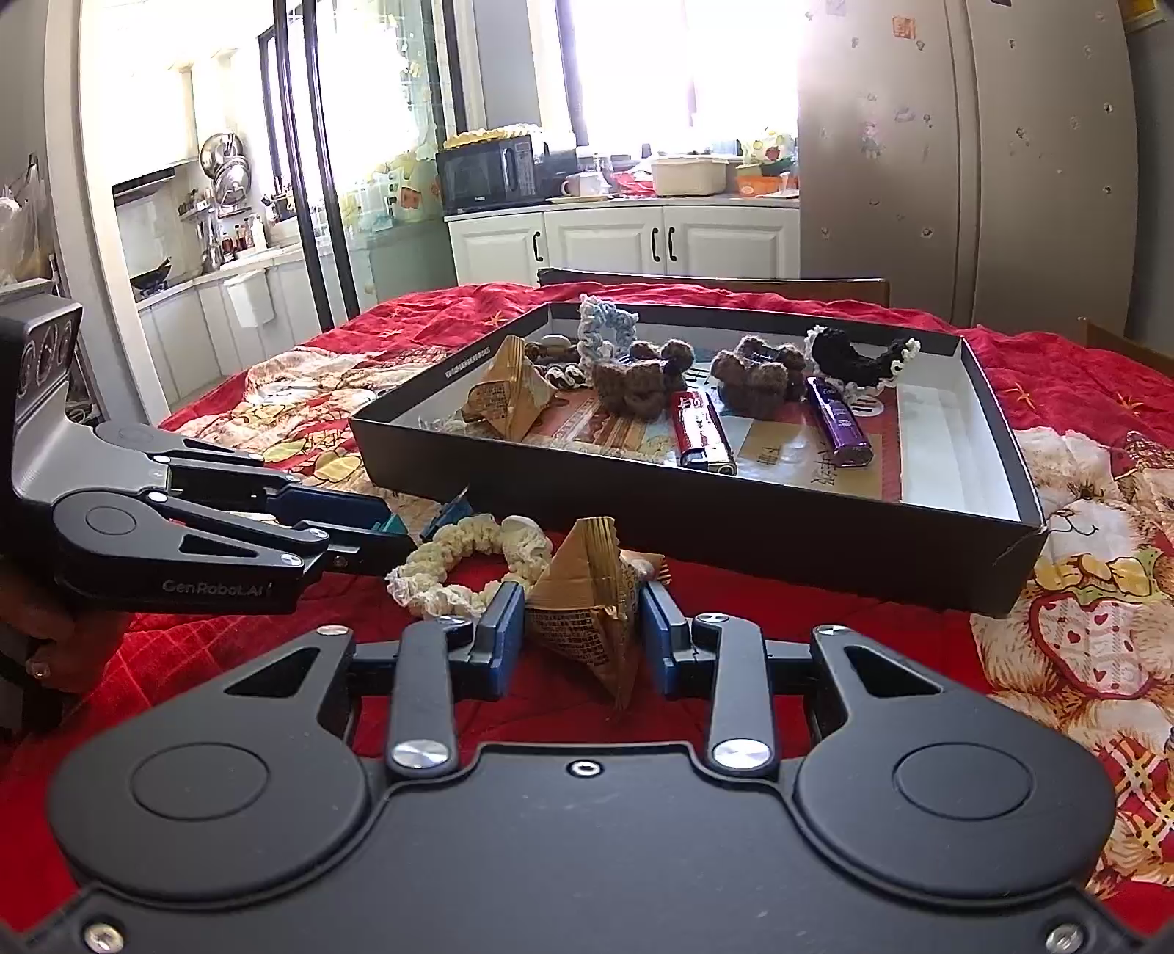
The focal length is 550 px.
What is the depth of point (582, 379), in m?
0.349
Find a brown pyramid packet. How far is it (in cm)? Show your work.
Pixel: (511, 395)
Edge pixels: (484, 373), (540, 411)
Size in the image = √((540 - 484)² + (411 - 373)²) = 68 px
Physical size ≈ 3.8 cm
Depth = focal length · physical size / size in the image = 550 · 3.8 / 68 = 30.7 cm
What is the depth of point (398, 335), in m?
0.543
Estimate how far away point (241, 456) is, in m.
0.221
